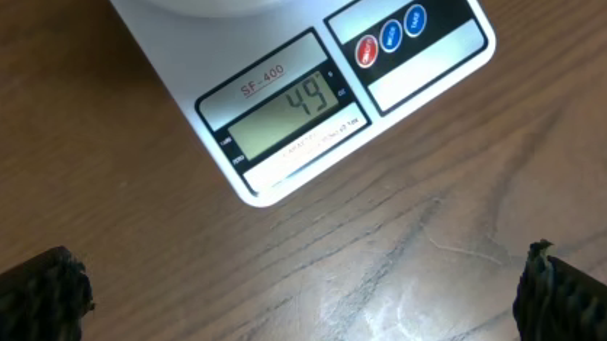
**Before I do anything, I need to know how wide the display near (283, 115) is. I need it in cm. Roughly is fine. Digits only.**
2

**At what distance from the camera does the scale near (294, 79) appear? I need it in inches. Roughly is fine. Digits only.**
9

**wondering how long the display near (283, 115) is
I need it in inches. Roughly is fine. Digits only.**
2

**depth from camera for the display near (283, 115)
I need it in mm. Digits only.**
225

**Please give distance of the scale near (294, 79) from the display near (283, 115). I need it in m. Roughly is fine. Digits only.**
0.02

